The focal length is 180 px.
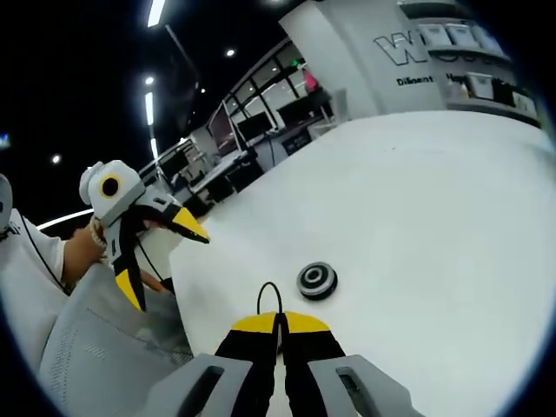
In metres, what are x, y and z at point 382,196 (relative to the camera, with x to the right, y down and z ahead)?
(0.168, -0.038, 0.267)

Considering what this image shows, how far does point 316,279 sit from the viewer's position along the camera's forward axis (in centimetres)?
18.0

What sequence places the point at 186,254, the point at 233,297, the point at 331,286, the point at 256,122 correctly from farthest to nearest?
the point at 256,122 → the point at 186,254 → the point at 233,297 → the point at 331,286

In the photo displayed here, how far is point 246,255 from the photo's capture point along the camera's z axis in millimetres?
314

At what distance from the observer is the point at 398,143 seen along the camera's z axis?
1.319 feet

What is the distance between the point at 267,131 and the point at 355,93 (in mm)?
1532

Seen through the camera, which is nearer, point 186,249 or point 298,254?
point 298,254

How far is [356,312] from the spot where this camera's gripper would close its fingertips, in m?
0.078

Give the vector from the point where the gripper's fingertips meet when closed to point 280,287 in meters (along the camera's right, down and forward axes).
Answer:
(-0.005, 0.023, 0.097)

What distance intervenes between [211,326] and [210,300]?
53 mm

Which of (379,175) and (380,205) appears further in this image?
(379,175)

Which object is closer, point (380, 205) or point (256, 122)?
point (380, 205)

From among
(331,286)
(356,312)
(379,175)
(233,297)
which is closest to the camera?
(356,312)

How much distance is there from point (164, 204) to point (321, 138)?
0.813m

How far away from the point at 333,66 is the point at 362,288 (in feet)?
7.769

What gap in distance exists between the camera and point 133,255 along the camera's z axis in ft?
0.578

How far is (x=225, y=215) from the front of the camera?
1.762ft

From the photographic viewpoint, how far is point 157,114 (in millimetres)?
2786

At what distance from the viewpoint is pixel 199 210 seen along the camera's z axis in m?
3.595

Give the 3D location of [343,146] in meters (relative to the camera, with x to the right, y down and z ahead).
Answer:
(0.217, -0.253, 0.570)

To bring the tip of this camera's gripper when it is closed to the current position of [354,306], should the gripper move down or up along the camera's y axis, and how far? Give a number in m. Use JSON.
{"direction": "down", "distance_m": 0.023}

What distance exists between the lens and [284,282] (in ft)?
0.741

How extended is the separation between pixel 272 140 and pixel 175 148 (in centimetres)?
410.2

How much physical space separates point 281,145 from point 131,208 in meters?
2.073

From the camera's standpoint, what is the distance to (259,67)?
2985mm

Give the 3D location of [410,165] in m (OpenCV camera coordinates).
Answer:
(0.266, -0.112, 0.295)

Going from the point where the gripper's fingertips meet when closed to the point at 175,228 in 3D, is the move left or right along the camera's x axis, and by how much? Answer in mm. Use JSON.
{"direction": "left", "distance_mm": 113}
